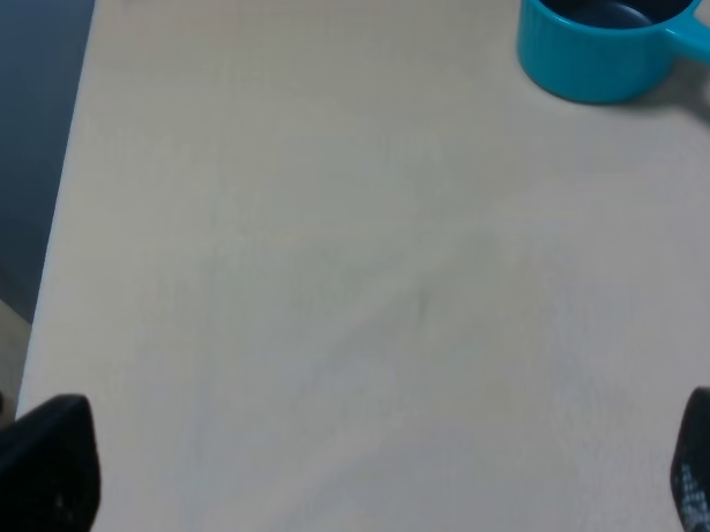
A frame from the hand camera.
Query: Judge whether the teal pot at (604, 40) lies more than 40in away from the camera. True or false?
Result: false
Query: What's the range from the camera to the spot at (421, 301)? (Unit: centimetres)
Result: 41.2cm
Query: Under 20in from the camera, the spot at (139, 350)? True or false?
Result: true
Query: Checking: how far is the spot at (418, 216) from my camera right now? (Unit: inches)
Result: 17.8in
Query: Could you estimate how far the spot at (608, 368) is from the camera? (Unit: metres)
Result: 0.375m
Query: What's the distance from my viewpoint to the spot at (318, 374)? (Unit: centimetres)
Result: 39.0cm
